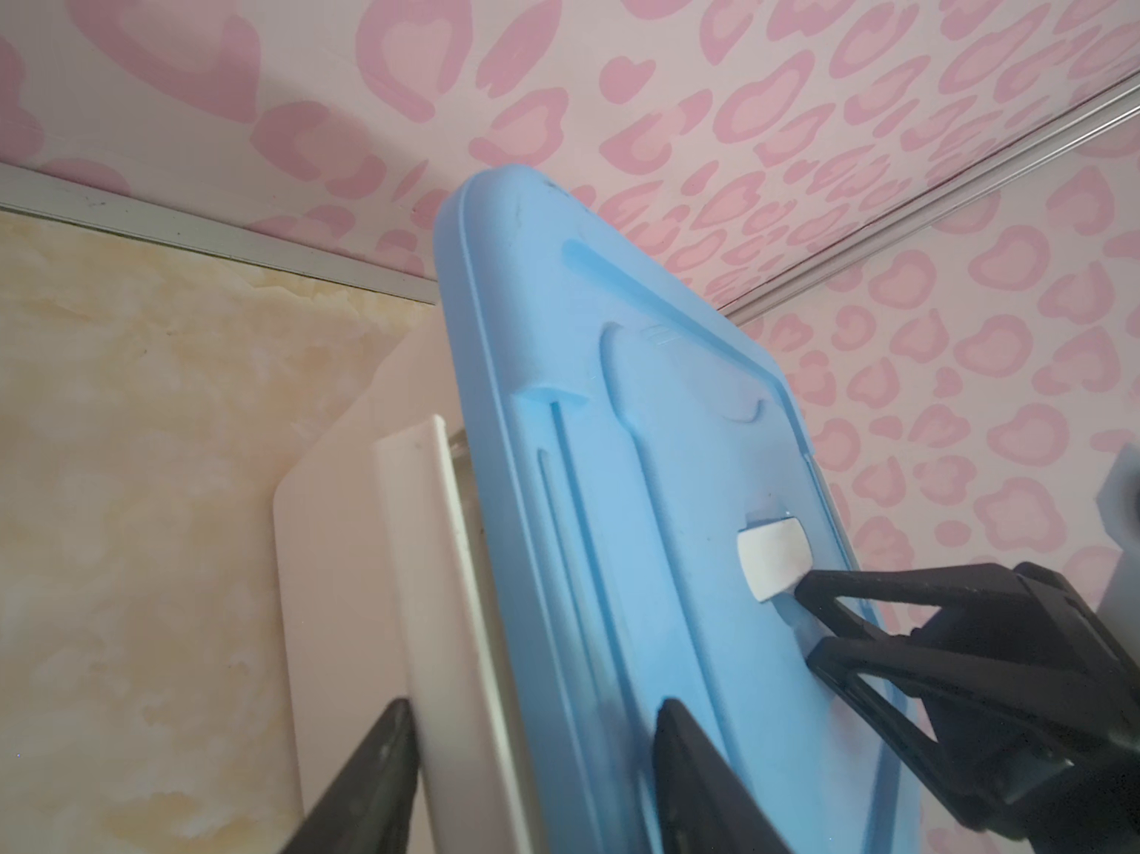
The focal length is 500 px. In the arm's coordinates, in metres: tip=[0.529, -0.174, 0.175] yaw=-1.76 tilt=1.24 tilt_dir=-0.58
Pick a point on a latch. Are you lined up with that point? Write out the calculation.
Latch: at (426, 616)
Spot straight below the gripper: (527, 730)
Offset right in the picture ≈ -0.022 m
Offset up in the picture ≈ 0.016 m
Picture right, in the arm's axes = (cos(yaw), sin(yaw)) = (cos(-1.76), sin(-1.76)) = (-0.188, -0.982)
Picture up, in the arm's axes = (-sin(yaw), cos(yaw)) = (0.982, -0.188)
Move = offset right × picture right + offset up × picture up = -0.022 × (-0.188, -0.982) + 0.016 × (0.982, -0.188) = (0.020, 0.019) m
New position = tip + move = (0.529, -0.174) + (0.020, 0.019) = (0.549, -0.155) m
Length of the move = √(0.020² + 0.019²) = 0.028 m
Lined up (within 0.02 m)? 0.028 ≥ 0.02, so no
